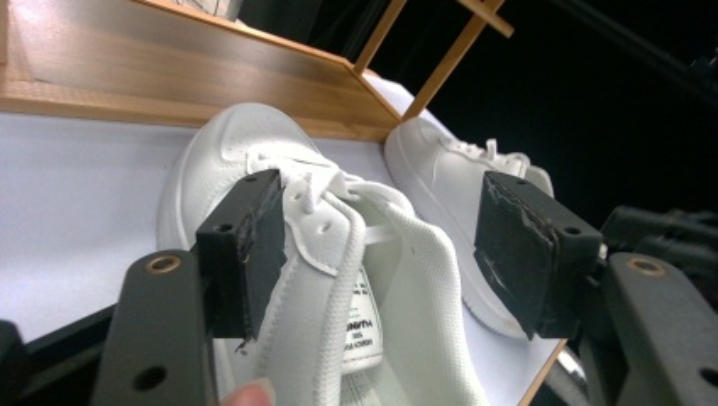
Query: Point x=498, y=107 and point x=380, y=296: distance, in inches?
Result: Roughly 54.2 in.
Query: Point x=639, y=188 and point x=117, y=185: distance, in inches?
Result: Roughly 53.9 in.
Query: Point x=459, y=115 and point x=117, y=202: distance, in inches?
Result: Roughly 55.8 in.
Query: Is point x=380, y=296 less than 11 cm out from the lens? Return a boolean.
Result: False
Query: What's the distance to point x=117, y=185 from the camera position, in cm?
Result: Roughly 21.7 cm.
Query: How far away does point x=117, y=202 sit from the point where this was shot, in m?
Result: Roughly 0.208 m.
